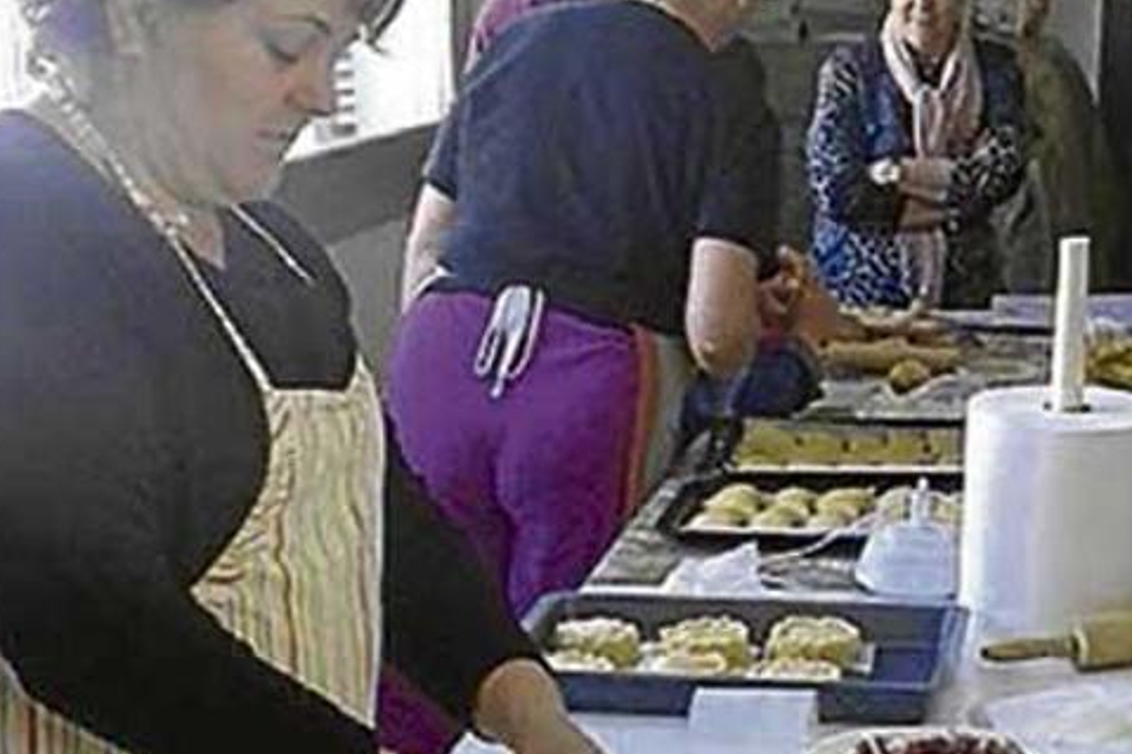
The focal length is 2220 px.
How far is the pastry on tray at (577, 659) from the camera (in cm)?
171.4
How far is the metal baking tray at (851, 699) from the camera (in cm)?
177.1
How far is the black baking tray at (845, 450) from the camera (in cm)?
243.1
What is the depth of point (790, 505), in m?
2.27
